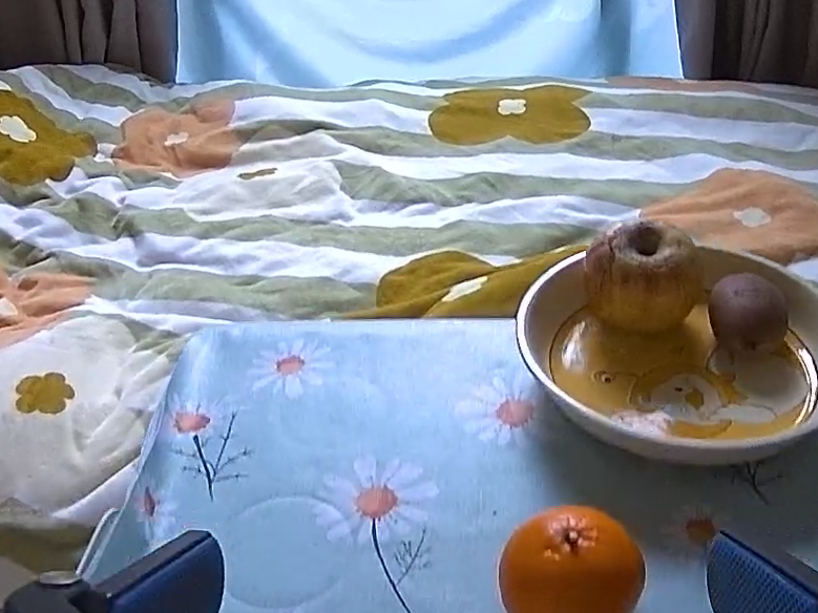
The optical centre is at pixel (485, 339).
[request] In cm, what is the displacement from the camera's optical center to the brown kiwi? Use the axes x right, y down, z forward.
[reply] (16.5, -2.8, 43.5)
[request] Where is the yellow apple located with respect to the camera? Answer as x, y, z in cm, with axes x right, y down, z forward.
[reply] (10.0, -4.8, 43.5)
